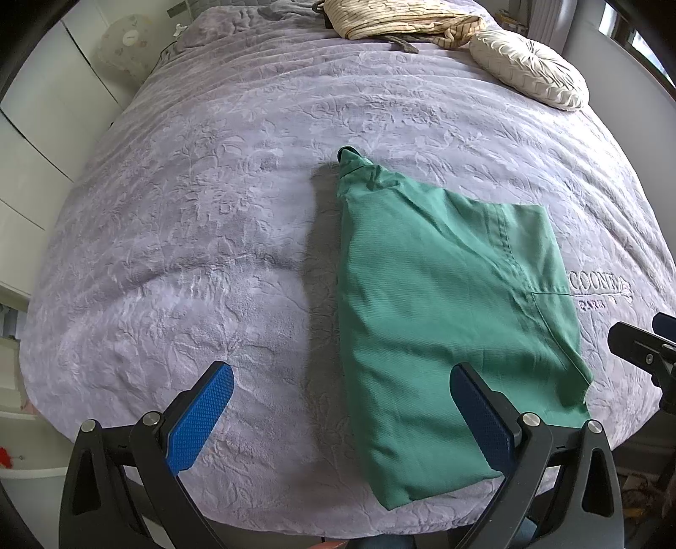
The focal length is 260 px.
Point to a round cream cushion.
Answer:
(527,70)

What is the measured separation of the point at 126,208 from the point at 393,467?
568mm

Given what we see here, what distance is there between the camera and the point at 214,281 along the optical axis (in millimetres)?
299

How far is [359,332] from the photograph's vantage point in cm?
21.9

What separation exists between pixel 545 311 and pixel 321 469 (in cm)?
27.5

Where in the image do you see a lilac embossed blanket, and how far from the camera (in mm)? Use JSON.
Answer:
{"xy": [211, 210], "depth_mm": 326}

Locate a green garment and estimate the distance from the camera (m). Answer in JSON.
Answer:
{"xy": [439, 312], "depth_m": 0.214}

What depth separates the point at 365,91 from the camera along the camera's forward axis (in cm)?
38.8

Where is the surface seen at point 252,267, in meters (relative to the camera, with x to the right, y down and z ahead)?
(-0.102, -0.025, 0.301)

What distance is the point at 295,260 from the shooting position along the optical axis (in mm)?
300

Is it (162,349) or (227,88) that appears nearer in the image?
(162,349)

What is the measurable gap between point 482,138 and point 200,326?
1.634 ft

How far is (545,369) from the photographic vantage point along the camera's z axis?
0.585 ft

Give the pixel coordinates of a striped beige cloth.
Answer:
(392, 16)

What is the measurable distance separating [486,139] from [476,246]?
243 millimetres

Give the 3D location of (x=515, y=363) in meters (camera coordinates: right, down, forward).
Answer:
(0.159, 0.068, 0.187)

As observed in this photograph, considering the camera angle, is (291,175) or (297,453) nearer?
(297,453)

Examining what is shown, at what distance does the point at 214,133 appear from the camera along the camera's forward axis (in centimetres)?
37.7

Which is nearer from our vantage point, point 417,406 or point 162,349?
point 417,406

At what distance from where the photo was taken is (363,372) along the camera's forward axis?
204 millimetres

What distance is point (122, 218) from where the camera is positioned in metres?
0.351
